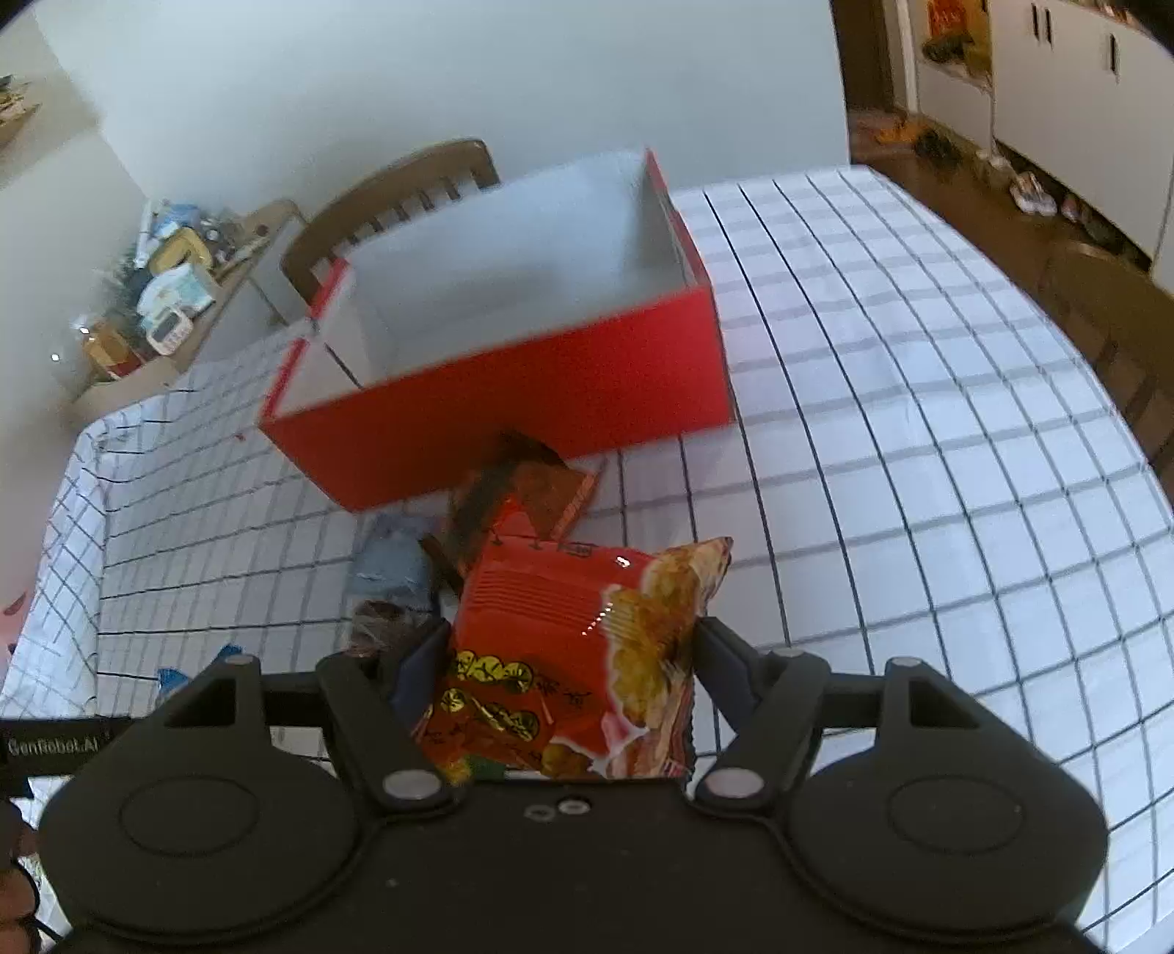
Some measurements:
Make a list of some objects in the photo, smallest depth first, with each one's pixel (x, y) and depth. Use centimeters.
1. gray plastic packet: [392, 566]; 31.9 cm
2. red open box: [571, 308]; 43.6 cm
3. wooden chair: [431, 177]; 88.5 cm
4. shoe: [934, 146]; 167.2 cm
5. shoe: [907, 131]; 180.4 cm

